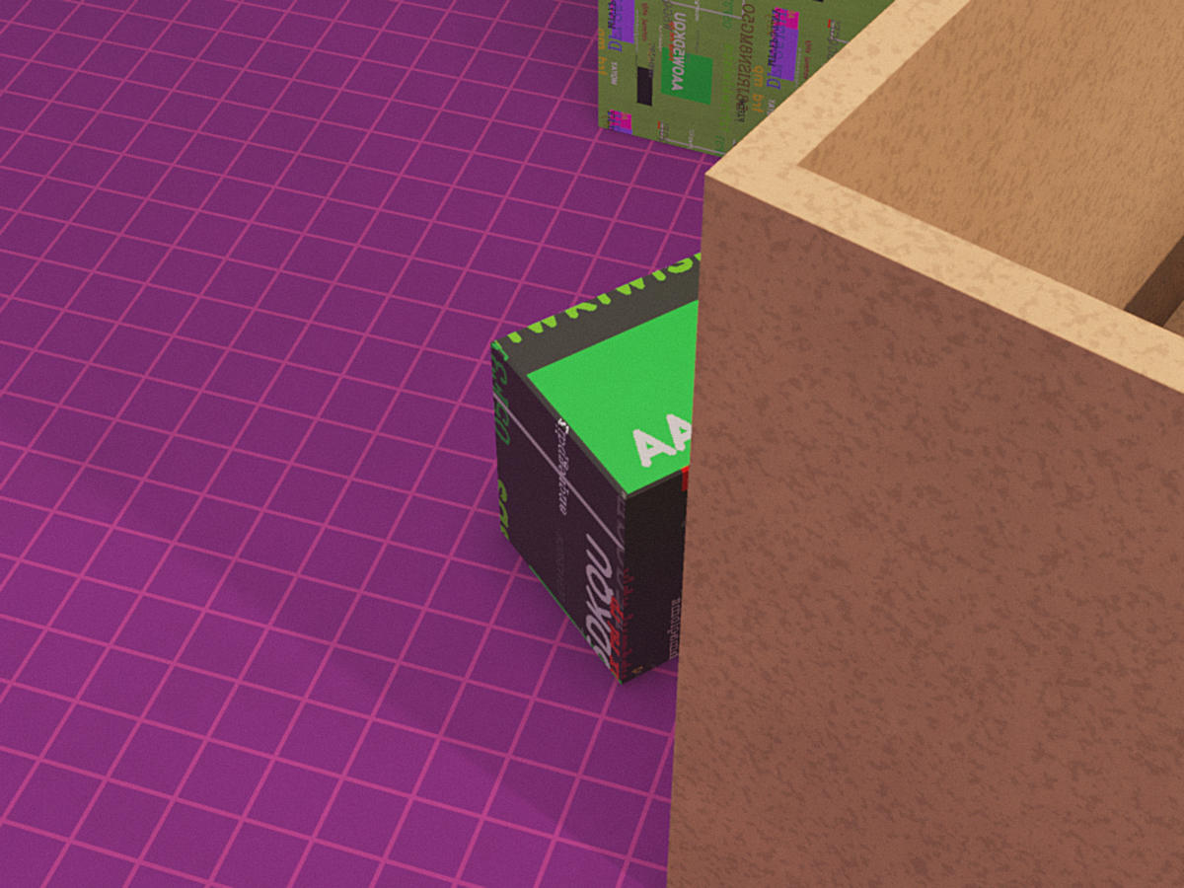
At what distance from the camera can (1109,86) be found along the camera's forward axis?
0.419 m

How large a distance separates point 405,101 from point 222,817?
288 mm

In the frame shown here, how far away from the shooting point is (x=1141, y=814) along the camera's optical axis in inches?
12.75

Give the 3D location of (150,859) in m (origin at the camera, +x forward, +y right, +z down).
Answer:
(0.463, -0.106, 0.100)

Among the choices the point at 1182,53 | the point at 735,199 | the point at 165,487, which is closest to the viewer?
the point at 735,199

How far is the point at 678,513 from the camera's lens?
460mm

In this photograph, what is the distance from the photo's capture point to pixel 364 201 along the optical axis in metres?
0.630

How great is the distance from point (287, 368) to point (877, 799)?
0.882ft

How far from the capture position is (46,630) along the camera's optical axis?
510 mm

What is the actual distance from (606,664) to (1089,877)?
0.180 meters

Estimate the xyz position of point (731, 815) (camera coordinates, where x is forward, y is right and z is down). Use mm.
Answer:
(410, 30, 79)

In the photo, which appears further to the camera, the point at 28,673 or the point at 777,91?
the point at 777,91

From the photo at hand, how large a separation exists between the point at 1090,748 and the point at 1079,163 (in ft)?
0.514

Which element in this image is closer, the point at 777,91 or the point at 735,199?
the point at 735,199

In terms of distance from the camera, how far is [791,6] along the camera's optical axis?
1.942 feet

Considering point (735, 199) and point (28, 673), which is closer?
point (735, 199)

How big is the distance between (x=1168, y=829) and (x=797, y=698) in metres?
0.075

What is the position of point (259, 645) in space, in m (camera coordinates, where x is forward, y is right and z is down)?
(0.507, -0.088, 0.053)

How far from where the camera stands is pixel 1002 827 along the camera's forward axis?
351 mm

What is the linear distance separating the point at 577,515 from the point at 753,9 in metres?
0.203

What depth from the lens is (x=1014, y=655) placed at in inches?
12.55

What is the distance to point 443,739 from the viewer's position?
48.7 centimetres

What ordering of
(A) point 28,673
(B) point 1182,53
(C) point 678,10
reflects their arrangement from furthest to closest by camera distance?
1. (C) point 678,10
2. (A) point 28,673
3. (B) point 1182,53
